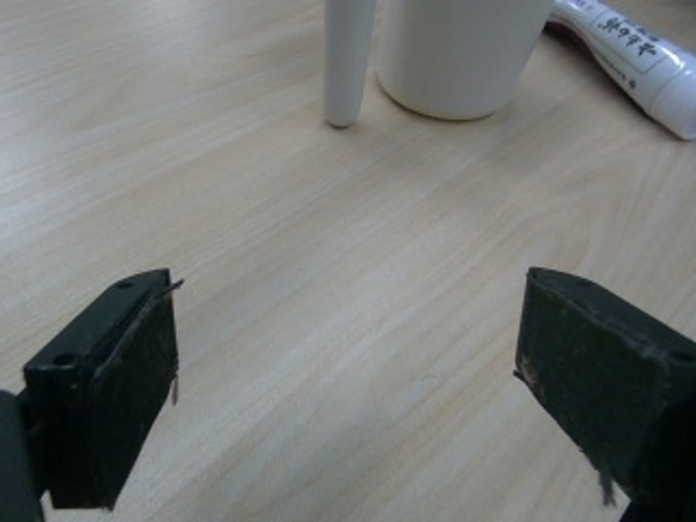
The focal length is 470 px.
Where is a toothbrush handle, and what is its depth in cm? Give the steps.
Pixel: (344, 66)
Endpoints: (325, 64), (366, 64)
Apparent size = 366 - 325 = 41 px
Real size: about 1.7 cm
Depth = focal length * real size / apparent size = 470 * 1.7 / 41 = 19.5 cm
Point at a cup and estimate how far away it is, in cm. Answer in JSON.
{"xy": [457, 55], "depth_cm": 20.1}
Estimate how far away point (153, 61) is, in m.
0.253
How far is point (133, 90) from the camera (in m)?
0.235
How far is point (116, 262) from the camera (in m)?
0.168
